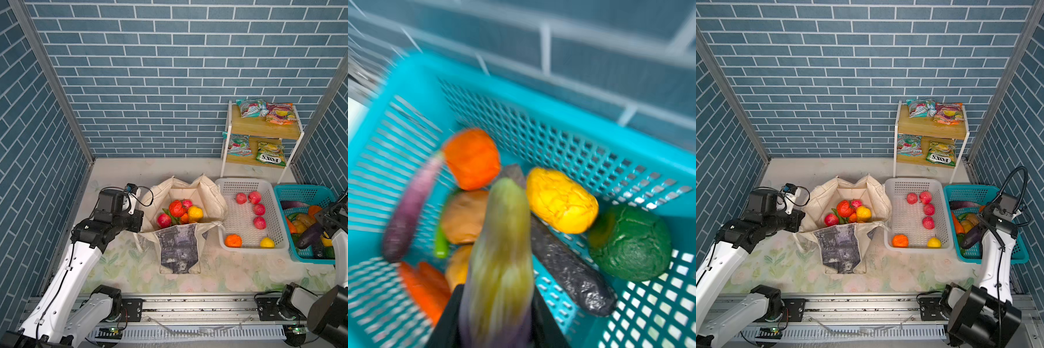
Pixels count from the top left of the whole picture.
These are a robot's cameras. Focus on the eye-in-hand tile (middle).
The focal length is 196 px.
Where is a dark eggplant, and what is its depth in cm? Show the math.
Pixel: (568, 268)
Edges: (556, 281), (579, 256)
Size in pixels = sqrt((579 - 556)**2 + (281 - 256)**2) = 34 px
Physical size ~ 3.4 cm
Depth = focal length * physical size / size in pixels = 196 * 3.4 / 34 = 19.6 cm
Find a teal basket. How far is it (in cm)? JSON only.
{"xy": [571, 129], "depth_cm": 16.9}
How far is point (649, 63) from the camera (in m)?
0.101
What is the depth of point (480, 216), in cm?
22.0
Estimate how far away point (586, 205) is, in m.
0.200
